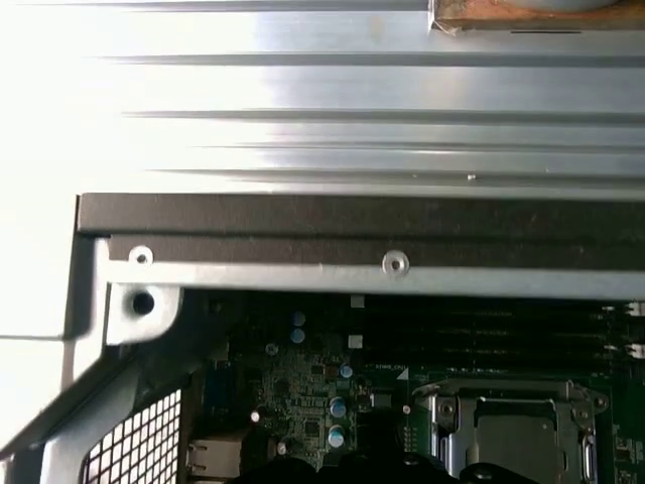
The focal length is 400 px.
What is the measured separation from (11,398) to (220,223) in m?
0.055

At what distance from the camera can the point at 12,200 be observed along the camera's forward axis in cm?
8.0

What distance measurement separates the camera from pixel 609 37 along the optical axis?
0.838 feet

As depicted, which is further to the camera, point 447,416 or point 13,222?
point 447,416

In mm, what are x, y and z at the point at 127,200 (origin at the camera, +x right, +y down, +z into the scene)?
(-38, -9, 79)

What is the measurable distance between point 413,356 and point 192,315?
0.437 ft

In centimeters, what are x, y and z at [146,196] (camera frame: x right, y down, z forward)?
(-3.5, -1.0, 7.8)

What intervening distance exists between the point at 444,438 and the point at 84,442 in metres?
0.174

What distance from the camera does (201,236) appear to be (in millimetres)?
78

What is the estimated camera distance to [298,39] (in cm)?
26.6

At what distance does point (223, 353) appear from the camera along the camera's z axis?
0.651 ft

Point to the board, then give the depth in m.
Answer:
(302, 403), 0.217 m

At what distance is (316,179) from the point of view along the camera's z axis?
25.8 cm

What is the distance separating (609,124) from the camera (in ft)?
0.827

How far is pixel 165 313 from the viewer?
0.079m

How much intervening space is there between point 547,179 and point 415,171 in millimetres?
83

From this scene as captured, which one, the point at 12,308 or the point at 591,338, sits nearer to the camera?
the point at 12,308

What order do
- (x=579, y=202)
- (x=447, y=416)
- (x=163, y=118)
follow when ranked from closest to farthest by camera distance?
(x=579, y=202)
(x=447, y=416)
(x=163, y=118)
